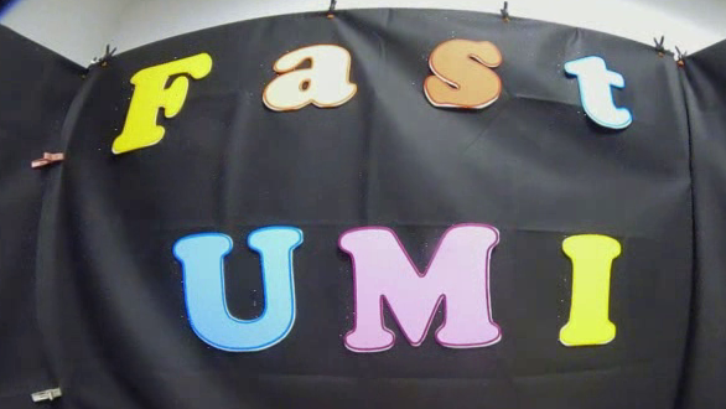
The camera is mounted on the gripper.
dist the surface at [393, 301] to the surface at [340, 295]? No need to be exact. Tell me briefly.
Straight line: 12 cm.

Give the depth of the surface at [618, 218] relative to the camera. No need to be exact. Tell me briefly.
Somewhere near 90 cm.

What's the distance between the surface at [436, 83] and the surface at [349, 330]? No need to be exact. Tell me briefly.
Approximately 73 cm.

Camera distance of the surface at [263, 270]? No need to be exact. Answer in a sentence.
Its depth is about 91 cm.

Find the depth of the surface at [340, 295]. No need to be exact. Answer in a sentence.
It's about 88 cm away.

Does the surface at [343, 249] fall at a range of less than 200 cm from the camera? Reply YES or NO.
YES.

